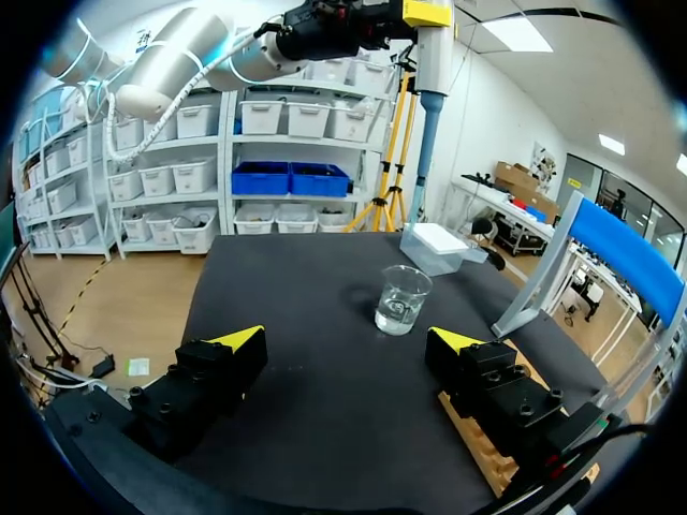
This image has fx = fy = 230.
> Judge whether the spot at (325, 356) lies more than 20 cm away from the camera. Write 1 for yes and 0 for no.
1
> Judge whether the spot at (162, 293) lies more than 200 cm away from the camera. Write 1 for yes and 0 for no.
0
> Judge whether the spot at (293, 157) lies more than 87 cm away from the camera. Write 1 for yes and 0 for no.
1
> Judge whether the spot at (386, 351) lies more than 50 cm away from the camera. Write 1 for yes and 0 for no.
0
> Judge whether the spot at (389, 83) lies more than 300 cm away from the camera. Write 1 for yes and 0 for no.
0
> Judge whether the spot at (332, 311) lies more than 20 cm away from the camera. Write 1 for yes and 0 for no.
1
